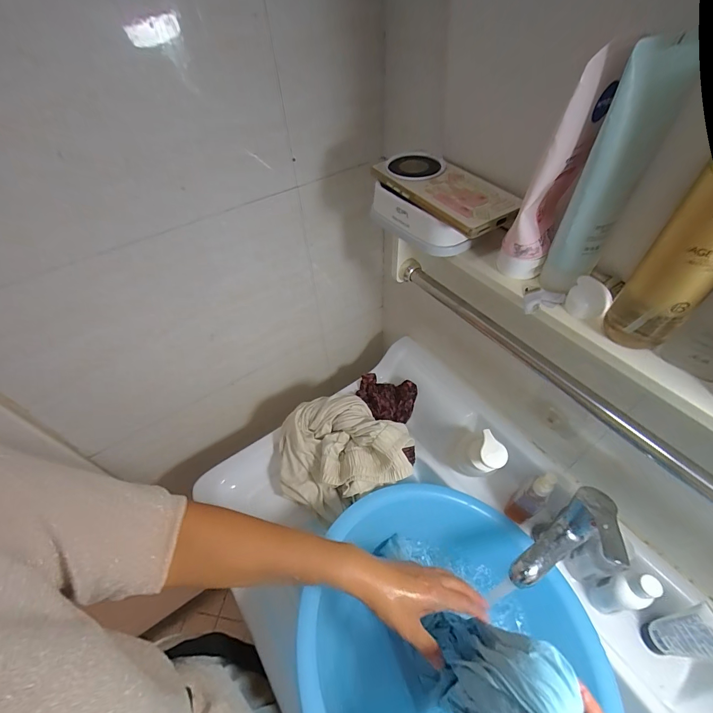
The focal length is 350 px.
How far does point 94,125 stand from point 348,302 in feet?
1.432

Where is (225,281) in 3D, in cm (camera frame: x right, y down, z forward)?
(-19.4, -11.1, 52.0)

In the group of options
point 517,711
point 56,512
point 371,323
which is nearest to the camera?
point 56,512

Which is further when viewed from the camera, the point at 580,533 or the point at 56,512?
the point at 580,533

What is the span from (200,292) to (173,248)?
7.7 centimetres

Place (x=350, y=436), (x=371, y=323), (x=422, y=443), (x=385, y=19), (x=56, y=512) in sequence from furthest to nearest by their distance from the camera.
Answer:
(x=371, y=323) > (x=422, y=443) > (x=350, y=436) > (x=385, y=19) > (x=56, y=512)

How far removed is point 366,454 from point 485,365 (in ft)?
0.818

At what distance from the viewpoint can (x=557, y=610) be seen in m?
0.457

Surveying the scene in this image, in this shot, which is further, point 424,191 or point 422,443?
point 422,443

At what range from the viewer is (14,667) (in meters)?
0.161

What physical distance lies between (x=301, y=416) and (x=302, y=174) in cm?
37.4

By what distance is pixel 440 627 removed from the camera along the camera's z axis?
481 millimetres

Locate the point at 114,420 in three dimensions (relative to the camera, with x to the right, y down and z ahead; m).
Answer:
(-0.380, 0.101, 0.552)

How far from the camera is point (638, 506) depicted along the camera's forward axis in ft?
1.489

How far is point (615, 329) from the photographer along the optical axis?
0.283 m

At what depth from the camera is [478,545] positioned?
0.561 metres

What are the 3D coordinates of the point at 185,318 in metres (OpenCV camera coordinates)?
(-0.249, -0.056, 0.512)

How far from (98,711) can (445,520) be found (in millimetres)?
484

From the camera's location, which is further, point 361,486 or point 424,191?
point 361,486

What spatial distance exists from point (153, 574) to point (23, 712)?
0.152m

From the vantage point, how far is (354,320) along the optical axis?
28.67 inches

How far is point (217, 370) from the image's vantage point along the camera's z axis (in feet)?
2.015

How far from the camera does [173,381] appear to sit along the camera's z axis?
0.576 m
